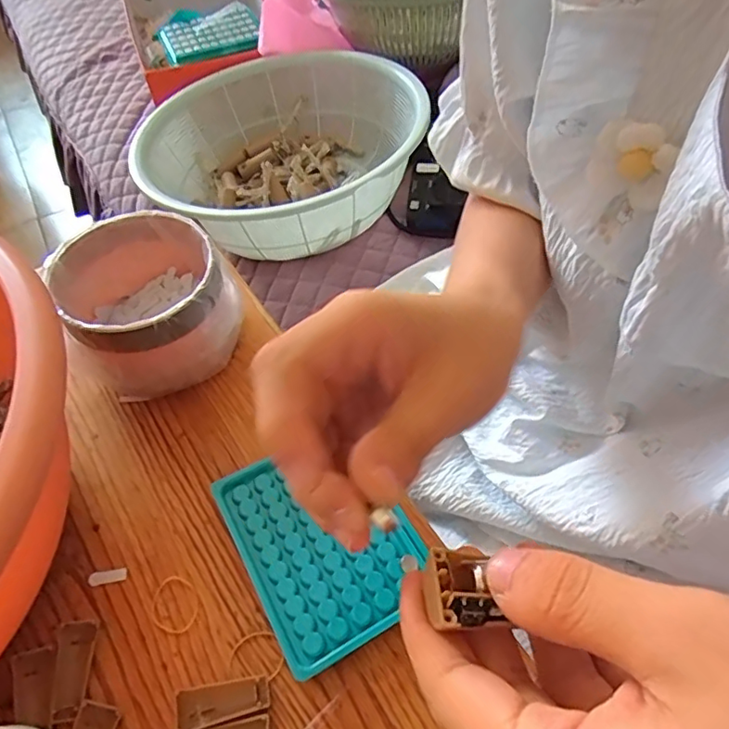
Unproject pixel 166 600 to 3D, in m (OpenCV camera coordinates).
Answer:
(-0.121, 0.144, 0.339)

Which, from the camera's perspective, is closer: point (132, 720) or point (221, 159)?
point (132, 720)

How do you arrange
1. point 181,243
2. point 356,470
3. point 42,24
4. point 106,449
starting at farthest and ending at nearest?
point 42,24 → point 181,243 → point 106,449 → point 356,470

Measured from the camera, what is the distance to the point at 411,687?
311mm

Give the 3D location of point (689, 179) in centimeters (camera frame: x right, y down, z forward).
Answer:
(11.4, -6.5, 19.4)

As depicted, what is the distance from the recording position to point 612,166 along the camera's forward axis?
0.234 meters

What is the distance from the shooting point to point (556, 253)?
0.293m

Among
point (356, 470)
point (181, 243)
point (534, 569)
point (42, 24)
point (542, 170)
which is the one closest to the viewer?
point (534, 569)

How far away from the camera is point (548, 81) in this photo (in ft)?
0.729

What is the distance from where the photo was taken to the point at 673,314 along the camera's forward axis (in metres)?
0.236

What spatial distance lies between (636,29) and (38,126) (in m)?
1.895

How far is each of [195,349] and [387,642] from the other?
230mm

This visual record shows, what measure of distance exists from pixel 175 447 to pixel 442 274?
0.906 ft

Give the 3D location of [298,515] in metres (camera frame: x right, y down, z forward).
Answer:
(-0.043, 0.097, 0.360)

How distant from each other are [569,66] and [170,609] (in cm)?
35.1

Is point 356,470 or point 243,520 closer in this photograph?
point 356,470

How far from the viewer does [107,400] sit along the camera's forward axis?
425mm

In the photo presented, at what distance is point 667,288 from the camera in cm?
22.7

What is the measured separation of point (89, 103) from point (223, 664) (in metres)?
0.859

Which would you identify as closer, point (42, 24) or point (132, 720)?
point (132, 720)

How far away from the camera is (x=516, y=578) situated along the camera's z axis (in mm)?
136

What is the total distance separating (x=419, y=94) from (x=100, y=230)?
37.4cm

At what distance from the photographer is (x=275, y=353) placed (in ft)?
0.508
